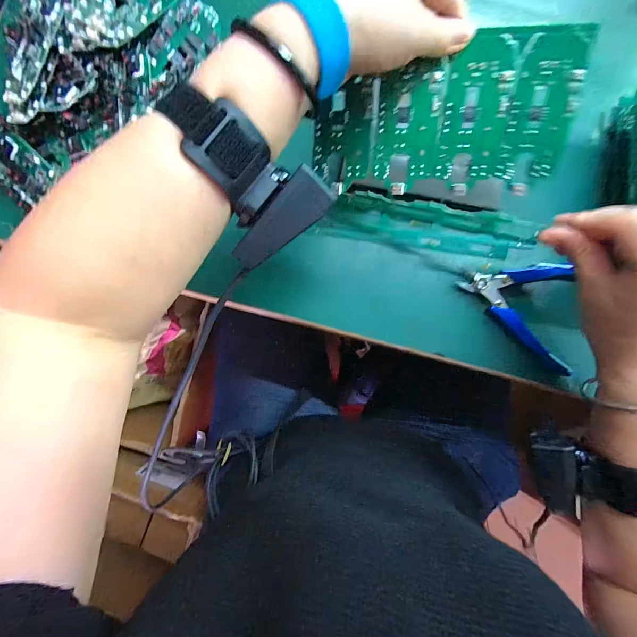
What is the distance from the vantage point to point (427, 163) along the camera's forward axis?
0.811ft

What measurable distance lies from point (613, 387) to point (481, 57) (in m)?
0.253

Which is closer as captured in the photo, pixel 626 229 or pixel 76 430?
pixel 76 430

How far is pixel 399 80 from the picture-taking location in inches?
9.19

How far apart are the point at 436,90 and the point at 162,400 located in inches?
25.37

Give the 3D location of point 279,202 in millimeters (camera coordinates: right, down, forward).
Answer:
(-23, -69, 194)

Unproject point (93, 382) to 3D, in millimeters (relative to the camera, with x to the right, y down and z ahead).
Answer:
(-108, 31, 156)

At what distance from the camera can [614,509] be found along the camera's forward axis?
24.9cm

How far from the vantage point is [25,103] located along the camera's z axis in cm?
27.2

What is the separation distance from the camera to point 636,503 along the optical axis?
0.237 meters

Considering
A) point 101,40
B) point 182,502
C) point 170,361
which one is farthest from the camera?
point 170,361

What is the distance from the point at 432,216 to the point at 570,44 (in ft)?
0.446

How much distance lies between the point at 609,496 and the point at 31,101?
568 millimetres

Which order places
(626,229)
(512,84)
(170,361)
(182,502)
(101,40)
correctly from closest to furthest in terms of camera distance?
(626,229)
(512,84)
(101,40)
(182,502)
(170,361)

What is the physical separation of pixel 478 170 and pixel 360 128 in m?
0.097

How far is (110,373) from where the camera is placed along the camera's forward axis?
167 mm

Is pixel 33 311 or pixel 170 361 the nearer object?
pixel 33 311

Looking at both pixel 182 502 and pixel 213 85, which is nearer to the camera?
pixel 213 85

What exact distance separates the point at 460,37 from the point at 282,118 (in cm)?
14.1

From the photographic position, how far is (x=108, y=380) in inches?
6.54

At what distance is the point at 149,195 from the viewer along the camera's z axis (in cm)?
15.6

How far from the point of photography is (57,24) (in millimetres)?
267

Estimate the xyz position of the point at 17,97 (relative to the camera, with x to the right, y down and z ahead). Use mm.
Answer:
(-253, -186, 272)
